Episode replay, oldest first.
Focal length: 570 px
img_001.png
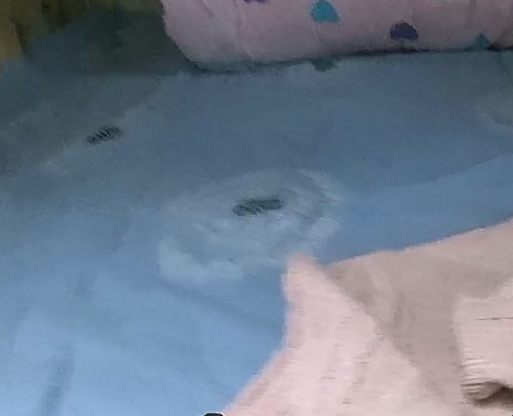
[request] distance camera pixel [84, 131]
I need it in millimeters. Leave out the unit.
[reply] 839
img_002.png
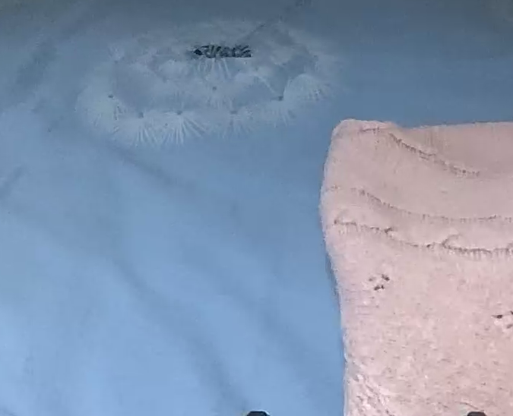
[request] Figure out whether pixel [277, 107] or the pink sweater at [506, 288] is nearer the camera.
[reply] pink sweater at [506, 288]
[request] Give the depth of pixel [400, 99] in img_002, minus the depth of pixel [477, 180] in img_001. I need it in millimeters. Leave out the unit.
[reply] -136
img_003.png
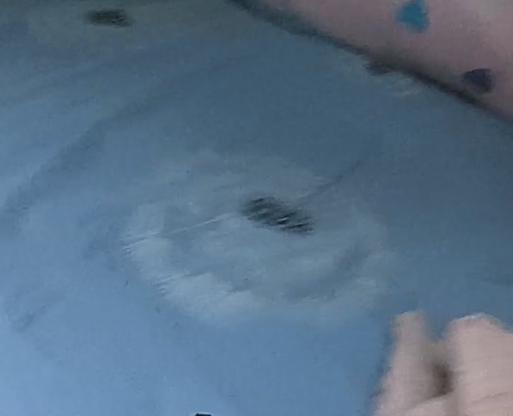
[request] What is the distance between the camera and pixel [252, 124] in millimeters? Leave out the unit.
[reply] 487
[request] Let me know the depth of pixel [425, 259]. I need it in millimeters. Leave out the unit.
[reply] 384
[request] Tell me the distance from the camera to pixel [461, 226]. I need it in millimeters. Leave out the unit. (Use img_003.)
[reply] 442
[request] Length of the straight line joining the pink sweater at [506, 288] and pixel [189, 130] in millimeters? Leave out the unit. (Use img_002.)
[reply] 194
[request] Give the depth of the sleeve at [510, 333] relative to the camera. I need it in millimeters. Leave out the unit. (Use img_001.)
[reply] 271
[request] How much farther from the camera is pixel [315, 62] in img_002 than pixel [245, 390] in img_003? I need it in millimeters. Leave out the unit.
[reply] 116
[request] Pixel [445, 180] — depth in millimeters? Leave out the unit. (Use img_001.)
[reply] 477
